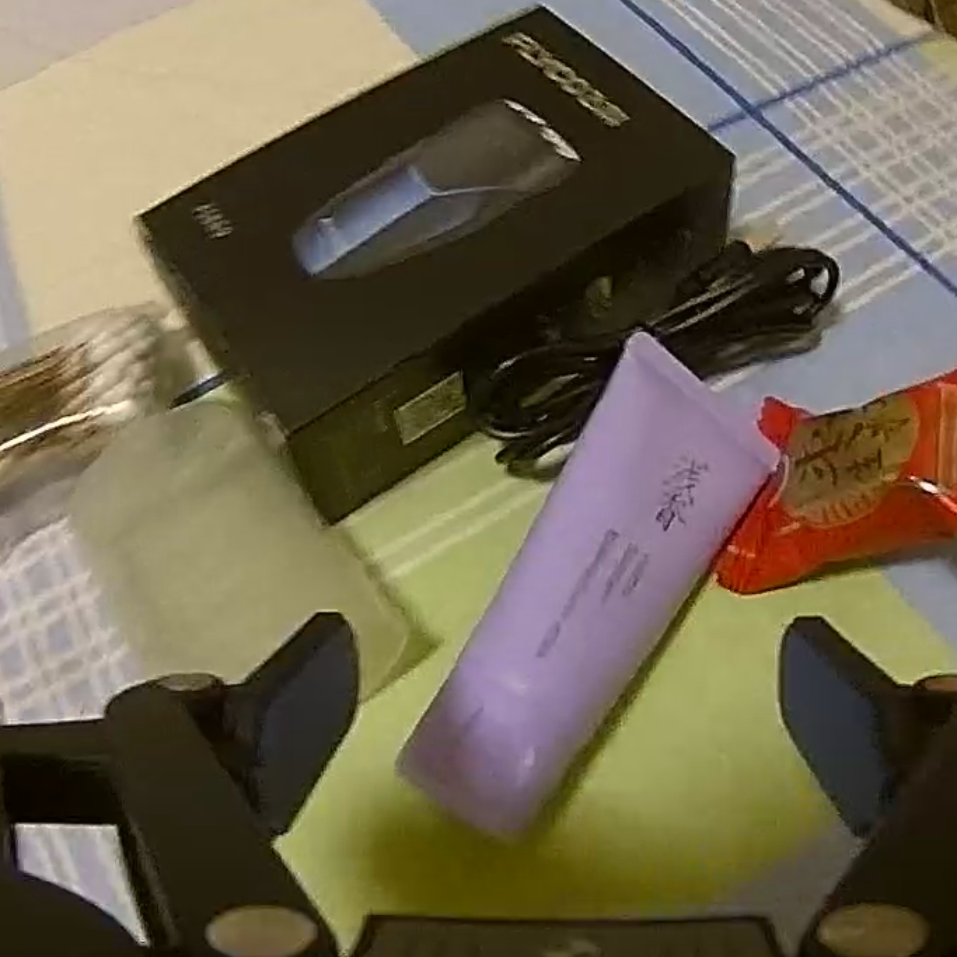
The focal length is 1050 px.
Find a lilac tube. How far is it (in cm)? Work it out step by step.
Pixel: (662, 474)
Endpoints: (519, 554), (656, 644)
Span in pixels = √((656 − 519)² + (644 − 554)²) = 164 px
Physical span ≈ 3.3 cm
Depth = focal length × physical span / span in pixels = 1050 × 3.3 / 164 = 21.1 cm
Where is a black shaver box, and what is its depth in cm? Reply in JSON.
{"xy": [506, 196], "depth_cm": 23.3}
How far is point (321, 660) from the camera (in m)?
0.124
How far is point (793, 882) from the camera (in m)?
0.184
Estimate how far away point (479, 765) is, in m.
0.178
